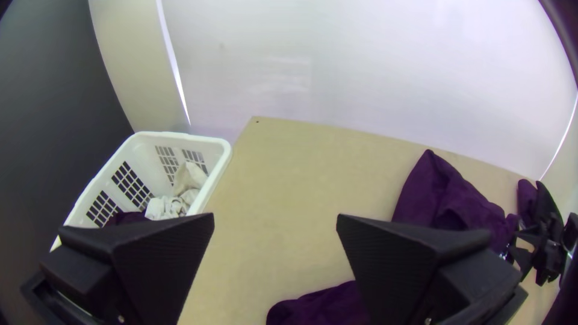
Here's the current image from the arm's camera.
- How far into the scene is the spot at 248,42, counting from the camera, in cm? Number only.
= 53.4
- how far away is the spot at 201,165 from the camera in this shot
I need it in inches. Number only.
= 22.0
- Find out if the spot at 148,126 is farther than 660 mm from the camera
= yes
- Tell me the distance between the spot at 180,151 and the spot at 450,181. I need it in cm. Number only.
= 68.3
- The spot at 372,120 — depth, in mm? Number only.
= 591
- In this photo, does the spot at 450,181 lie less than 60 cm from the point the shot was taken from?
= yes
